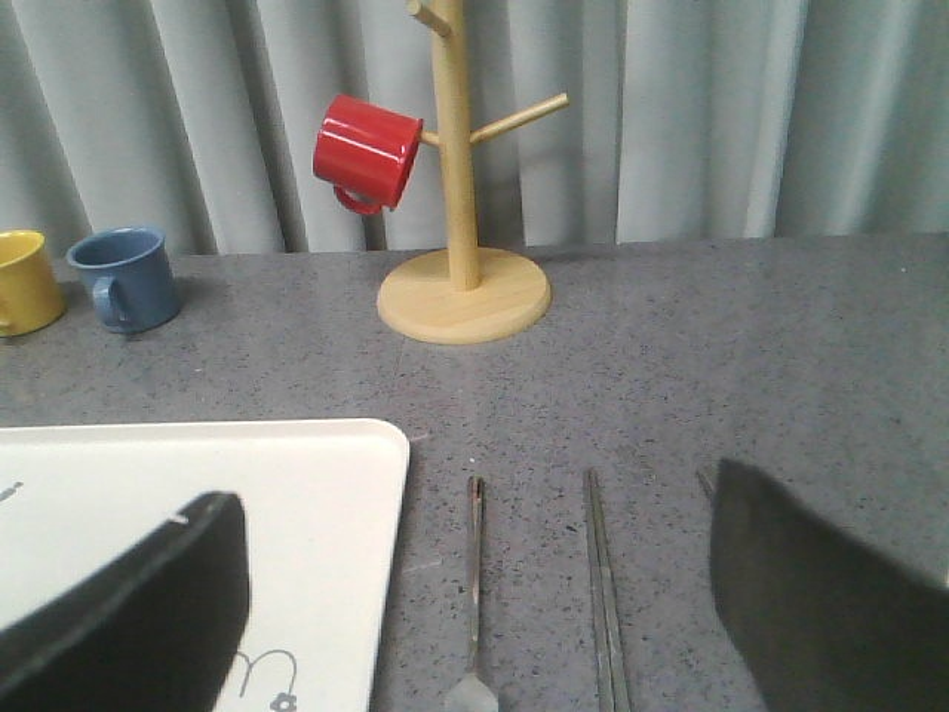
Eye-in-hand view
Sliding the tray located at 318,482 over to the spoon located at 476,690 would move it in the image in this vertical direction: down.
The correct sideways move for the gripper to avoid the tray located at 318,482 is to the right.
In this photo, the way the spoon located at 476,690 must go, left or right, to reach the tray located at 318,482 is left.
